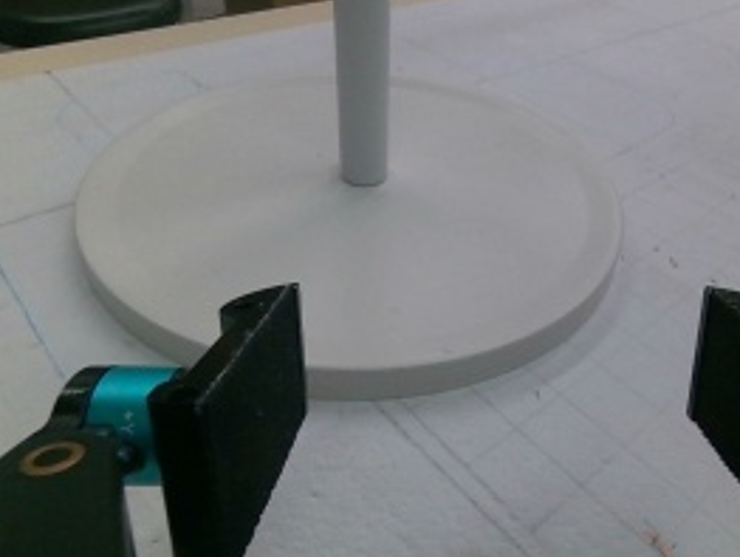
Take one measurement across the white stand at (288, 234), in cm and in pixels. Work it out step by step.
True size: about 19.3 cm
Opposite edges: (80, 234), (619, 234)
Apparent size = 619 - 80 = 539 px
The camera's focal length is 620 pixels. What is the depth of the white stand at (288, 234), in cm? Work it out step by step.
Distance = focal length * true size / apparent size = 620 * 19.3 / 539 = 22.2 cm
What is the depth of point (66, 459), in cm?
6.5
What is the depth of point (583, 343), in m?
0.204
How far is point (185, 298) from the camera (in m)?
0.188
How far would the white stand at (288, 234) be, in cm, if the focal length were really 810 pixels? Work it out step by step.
Distance = focal length * true size / apparent size = 810 * 19.3 / 539 = 29.0 cm
